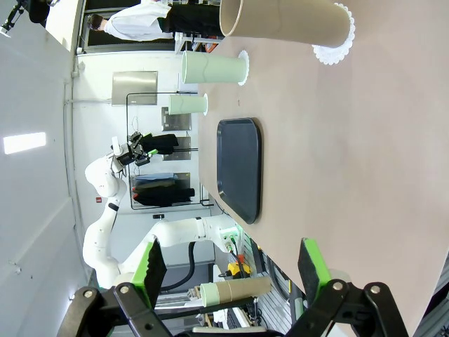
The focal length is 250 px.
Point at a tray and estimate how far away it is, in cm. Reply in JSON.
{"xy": [240, 169], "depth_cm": 70.3}
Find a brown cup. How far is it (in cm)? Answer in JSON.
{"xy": [287, 21], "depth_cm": 24.4}
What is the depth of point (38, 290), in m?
2.193
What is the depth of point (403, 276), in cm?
22.0
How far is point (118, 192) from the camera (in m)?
1.034
